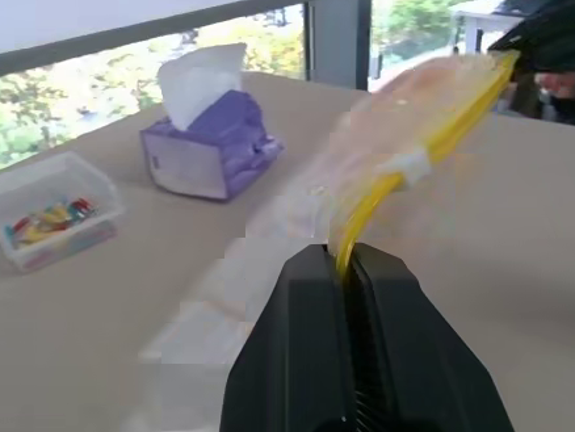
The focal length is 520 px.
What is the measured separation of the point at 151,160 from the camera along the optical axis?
49.5cm

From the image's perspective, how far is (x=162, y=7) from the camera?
2.849 feet

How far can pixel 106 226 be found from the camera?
42.2 cm

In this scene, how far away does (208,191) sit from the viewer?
0.467m

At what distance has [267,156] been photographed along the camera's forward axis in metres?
0.481

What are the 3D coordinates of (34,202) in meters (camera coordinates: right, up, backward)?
(-0.216, 0.011, -0.440)

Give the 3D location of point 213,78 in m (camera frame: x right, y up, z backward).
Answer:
(-0.066, 0.122, -0.459)

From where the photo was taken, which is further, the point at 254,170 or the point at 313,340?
the point at 254,170

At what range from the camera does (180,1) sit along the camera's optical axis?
895 millimetres

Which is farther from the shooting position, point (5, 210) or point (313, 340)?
point (5, 210)

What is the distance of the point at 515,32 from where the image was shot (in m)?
0.251

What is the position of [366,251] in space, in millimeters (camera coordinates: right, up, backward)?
(13, -6, -88)

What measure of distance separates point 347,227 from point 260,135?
0.387 meters

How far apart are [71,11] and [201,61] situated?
1.383 feet

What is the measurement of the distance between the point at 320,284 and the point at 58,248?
1.222ft

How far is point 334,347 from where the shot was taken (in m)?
0.065

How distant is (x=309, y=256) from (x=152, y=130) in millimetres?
415

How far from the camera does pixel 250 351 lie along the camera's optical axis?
2.76 inches

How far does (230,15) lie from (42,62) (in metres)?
0.383

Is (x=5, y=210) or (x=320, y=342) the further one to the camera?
(x=5, y=210)
